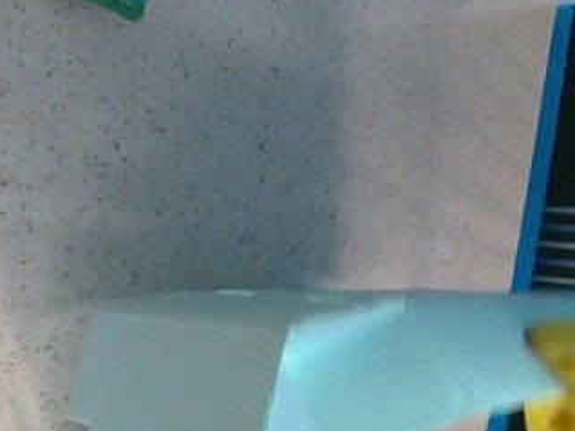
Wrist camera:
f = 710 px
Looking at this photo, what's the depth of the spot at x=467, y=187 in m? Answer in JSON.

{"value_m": 0.60}

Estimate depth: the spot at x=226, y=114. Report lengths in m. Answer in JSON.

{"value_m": 0.37}

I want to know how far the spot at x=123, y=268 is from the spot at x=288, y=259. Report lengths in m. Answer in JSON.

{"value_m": 0.12}

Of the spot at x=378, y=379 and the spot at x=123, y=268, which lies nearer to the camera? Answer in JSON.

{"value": "spot at x=378, y=379"}

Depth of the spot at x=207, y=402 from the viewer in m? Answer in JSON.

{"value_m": 0.20}

